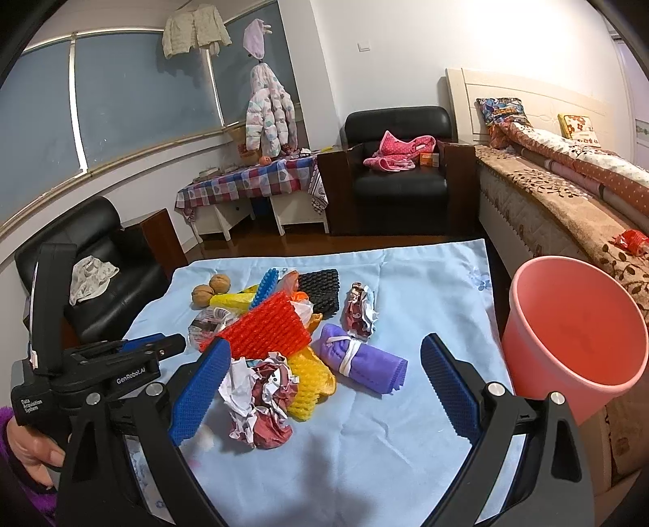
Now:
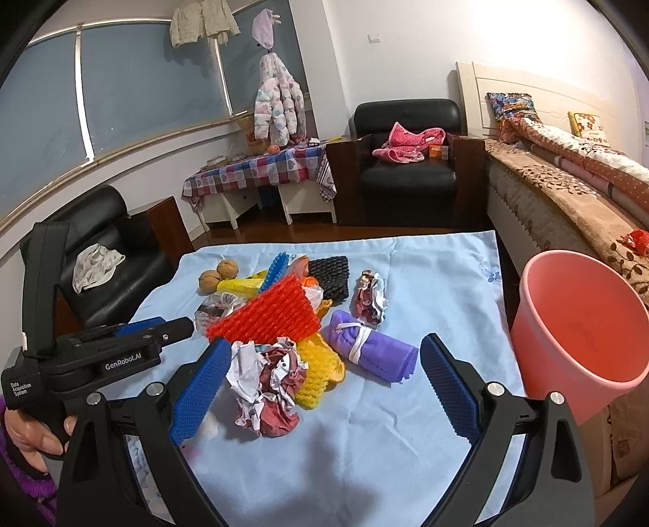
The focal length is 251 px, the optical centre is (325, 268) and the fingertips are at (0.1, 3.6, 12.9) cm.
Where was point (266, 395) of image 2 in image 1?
[259, 409]
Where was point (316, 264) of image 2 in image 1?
[306, 278]
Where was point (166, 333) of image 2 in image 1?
[163, 348]
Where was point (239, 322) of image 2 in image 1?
[231, 338]
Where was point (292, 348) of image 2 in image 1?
[283, 363]
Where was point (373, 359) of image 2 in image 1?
[364, 372]
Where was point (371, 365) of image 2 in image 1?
[362, 377]
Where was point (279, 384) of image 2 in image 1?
[271, 398]
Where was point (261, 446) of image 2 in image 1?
[256, 457]
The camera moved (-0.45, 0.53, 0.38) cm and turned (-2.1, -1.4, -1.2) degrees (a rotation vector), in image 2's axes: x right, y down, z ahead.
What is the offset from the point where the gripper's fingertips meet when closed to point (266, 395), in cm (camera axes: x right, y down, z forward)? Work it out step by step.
In image 1: (259, 409)
Lens distortion: too large to triangulate
Depth by eye ≈ 16.8 cm
Right of the camera ≈ -4.5 cm
Down from the camera ≈ 9.6 cm
From the fingertips = (right, down, depth) − fingertips = (-4.5, 9.6, 16.8) − (0.1, 3.6, 12.9) = (-4.6, 6.0, 3.9) cm
Is that point where the fingertips would close? no
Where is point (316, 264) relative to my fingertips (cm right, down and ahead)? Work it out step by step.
In image 1: (306, 278)
Lens distortion: small
Corrected for the turn = (306, 278) rotated by (2.1, 1.4, 1.2) degrees = (312, 268)
Shift in x = 312 − 316 = -4 px, too small to triangulate
Depth by eye ≈ 34.3 cm
Right of the camera = (x − centre x) × depth ÷ focal length = (316 − 325) × 34.3 ÷ 251 = -1.2 cm
Down from the camera = (y − centre y) × depth ÷ focal length = (264 − 268) × 34.3 ÷ 251 = -0.5 cm
From the fingertips = (right, down, depth) − fingertips = (-1.2, -0.5, 34.3) − (0.1, 3.6, 12.9) = (-1.3, -4.1, 21.4) cm
Is that point where the fingertips would close? no
